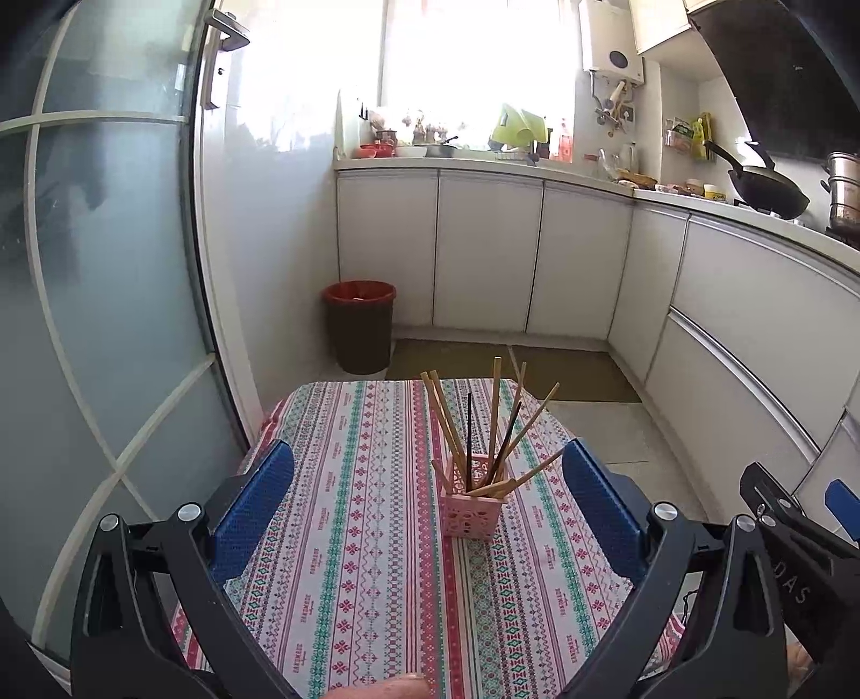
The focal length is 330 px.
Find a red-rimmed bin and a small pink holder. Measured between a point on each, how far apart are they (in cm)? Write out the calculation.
Red-rimmed bin: at (359, 326), depth ~ 113.1 cm
Small pink holder: at (472, 511), depth ~ 36.7 cm
Offset across the image ~ 40.9 cm
Depth offset = 113.1 - 36.7 = 76.4 cm
Straight-line distance = sqrt(offset across the image**2 + depth offset**2) = sqrt(40.9**2 + 76.4**2) = 86.7 cm
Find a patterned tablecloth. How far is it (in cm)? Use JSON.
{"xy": [350, 538], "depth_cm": 39.2}
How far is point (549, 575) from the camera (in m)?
0.34
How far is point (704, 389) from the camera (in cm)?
69.7
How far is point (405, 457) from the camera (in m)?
0.54
